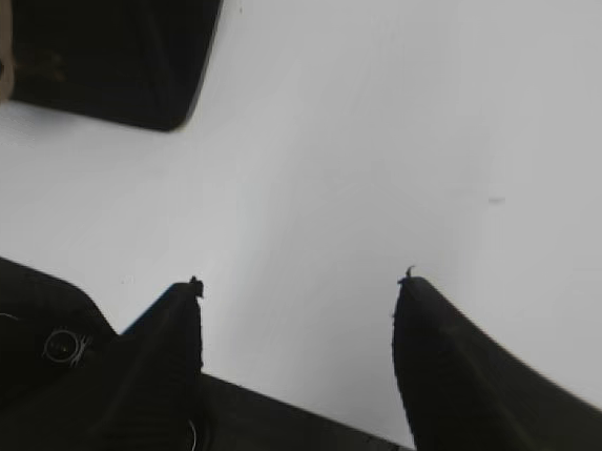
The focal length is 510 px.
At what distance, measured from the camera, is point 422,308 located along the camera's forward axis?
101 millimetres

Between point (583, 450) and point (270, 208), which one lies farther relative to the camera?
point (270, 208)

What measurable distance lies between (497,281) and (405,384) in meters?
0.284

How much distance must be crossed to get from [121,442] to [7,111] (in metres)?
0.371

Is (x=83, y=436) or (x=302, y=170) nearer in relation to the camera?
(x=83, y=436)

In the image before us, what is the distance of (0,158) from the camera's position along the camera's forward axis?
0.366 metres

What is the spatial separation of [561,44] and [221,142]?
0.282 metres

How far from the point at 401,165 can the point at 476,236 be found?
75mm

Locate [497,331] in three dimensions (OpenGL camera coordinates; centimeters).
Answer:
(13.8, -7.5, -36.5)

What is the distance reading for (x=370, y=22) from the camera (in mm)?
404

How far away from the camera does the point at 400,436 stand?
349 millimetres

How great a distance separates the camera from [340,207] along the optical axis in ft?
1.230

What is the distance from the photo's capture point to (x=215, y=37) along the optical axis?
1.293ft

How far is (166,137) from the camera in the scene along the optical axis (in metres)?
0.377

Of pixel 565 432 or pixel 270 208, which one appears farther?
pixel 270 208

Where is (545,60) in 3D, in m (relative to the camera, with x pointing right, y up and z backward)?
(0.194, 0.131, -0.408)

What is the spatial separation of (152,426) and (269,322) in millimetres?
273

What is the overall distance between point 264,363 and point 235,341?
24 millimetres

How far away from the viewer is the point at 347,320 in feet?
1.182

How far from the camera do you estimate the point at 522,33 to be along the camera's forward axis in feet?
1.348

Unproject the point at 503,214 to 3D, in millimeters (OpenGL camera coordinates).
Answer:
(150, 8, -381)
